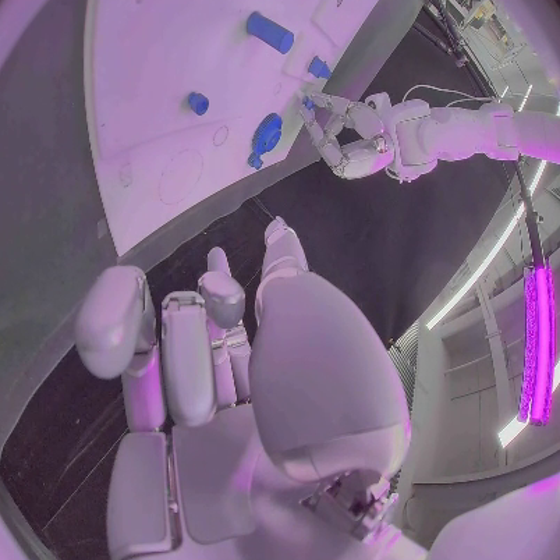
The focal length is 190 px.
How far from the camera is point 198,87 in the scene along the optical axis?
0.394 ft

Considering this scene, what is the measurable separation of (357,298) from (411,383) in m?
1.196

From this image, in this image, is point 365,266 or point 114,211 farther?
point 365,266

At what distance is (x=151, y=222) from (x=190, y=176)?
6.6 centimetres

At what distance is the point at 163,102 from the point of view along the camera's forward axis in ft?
0.340

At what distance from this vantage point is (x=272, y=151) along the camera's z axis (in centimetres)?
35.1

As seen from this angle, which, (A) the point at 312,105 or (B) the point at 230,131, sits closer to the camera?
(B) the point at 230,131

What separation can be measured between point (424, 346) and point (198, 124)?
254.5 cm

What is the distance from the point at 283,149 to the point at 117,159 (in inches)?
14.02

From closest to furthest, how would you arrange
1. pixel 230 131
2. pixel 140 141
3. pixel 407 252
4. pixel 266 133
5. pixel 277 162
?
pixel 140 141
pixel 230 131
pixel 266 133
pixel 277 162
pixel 407 252

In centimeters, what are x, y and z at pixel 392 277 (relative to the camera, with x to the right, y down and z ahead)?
(58.7, -1.3, 88.1)

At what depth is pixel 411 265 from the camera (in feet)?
2.730

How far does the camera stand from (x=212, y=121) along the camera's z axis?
167mm

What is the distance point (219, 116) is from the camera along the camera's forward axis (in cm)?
16.9

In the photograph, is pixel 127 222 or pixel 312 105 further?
pixel 312 105

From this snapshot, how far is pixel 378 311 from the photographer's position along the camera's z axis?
97.1 centimetres

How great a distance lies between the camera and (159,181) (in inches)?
6.36

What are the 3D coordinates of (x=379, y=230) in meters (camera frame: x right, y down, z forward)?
(0.484, -0.195, 0.829)

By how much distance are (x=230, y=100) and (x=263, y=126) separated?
0.091 meters

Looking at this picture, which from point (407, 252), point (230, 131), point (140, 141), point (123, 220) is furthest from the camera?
point (407, 252)

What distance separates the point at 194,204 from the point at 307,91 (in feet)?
0.830

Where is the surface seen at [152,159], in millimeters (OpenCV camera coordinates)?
(-116, -91, 135)

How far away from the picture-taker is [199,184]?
23.0 centimetres
